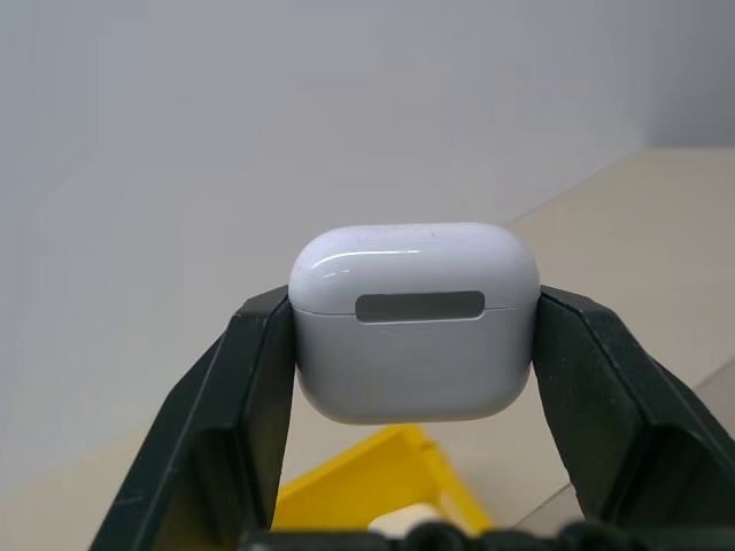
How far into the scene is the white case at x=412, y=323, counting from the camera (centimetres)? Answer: 8.6cm
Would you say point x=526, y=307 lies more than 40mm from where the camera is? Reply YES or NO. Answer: YES
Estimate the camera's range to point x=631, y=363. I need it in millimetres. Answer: 65mm
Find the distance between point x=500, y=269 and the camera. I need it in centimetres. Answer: 8.5cm
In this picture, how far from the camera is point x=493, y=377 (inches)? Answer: 3.5in
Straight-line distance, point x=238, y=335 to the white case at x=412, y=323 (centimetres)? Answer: 3.2cm
